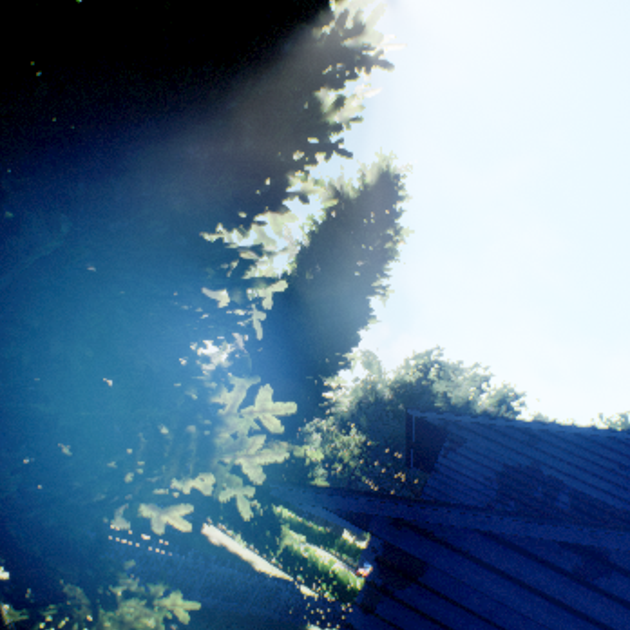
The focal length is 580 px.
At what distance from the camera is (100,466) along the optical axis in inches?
192

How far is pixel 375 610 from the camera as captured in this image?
5954 millimetres

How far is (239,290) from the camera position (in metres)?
5.70

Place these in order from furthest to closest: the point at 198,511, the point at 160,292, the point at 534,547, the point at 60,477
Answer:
the point at 198,511 > the point at 534,547 > the point at 160,292 > the point at 60,477

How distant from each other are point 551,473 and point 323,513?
30.9 ft

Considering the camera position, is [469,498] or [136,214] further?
[469,498]

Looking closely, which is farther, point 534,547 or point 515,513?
point 534,547

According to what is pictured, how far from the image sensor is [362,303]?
109ft

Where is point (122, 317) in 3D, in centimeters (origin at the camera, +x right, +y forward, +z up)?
(-170, 504, -3)

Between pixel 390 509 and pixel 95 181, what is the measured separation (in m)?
4.54

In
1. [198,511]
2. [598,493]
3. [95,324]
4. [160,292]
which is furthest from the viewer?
[198,511]

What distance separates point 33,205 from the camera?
13.7 feet

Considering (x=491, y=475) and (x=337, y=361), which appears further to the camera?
(x=337, y=361)

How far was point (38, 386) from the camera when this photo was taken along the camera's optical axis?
5.53m

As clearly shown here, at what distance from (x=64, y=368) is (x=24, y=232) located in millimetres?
1430

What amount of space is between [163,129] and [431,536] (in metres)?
5.01

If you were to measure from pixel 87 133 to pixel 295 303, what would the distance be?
2654 centimetres

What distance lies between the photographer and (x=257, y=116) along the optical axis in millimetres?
6217

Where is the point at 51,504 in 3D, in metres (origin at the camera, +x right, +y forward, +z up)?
(-2.06, 4.43, -1.48)

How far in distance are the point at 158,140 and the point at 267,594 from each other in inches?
737

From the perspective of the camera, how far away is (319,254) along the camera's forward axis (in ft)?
115

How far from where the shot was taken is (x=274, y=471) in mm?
31176

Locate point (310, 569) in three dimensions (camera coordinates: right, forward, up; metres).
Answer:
(-0.32, 35.41, -15.80)
